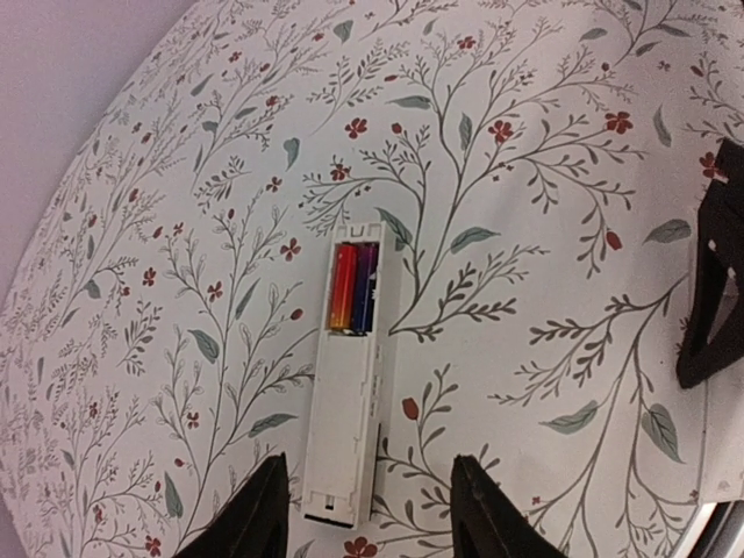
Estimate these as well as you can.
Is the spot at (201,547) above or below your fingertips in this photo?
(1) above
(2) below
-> 2
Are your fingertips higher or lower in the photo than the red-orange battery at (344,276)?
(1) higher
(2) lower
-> 2
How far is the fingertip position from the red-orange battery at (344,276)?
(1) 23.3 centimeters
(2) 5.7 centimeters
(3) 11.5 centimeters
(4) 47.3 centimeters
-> 3
